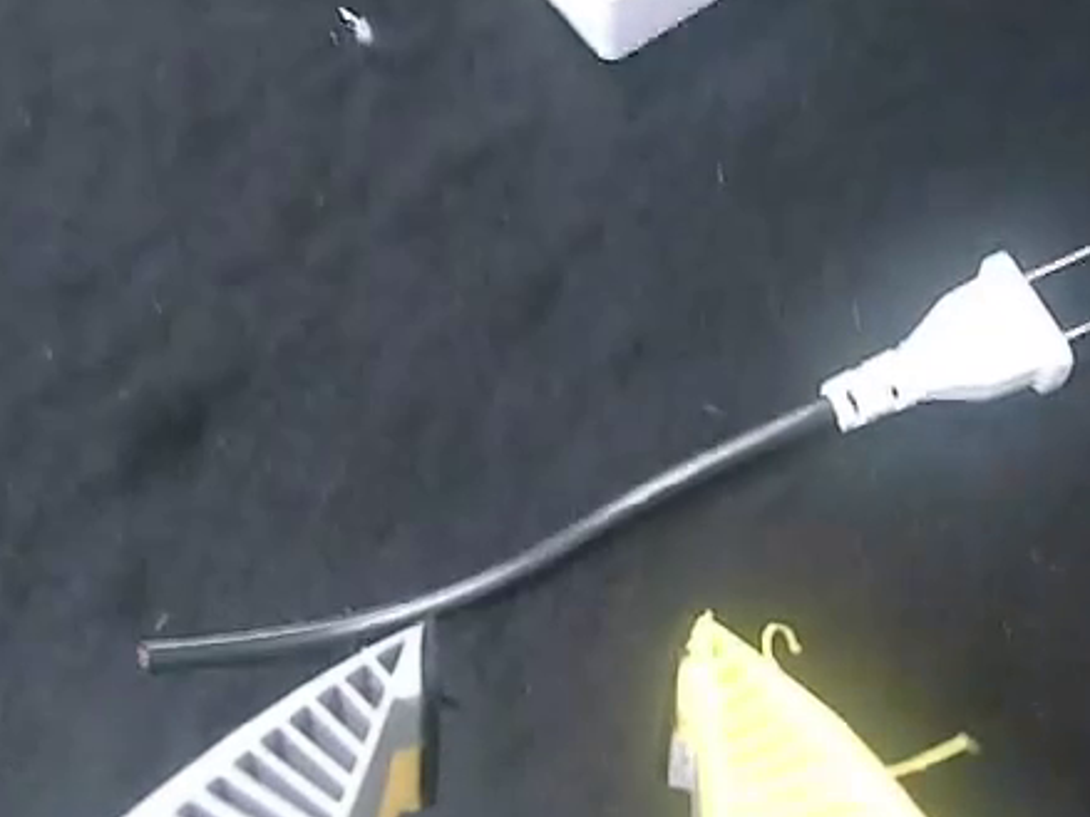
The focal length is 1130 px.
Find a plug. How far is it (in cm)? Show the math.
Location: (991, 341)
Edges: (939, 301), (1010, 394)
Span in the image = sqrt((1010 - 939)^2 + (394 - 301)^2) = 117 px
True span ≈ 2.0 cm
Distance = focal length * true span / span in the image = 1130 * 2.0 / 117 = 19.3 cm
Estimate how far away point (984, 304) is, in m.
0.189
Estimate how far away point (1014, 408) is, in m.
0.195
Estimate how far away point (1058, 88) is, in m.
0.211
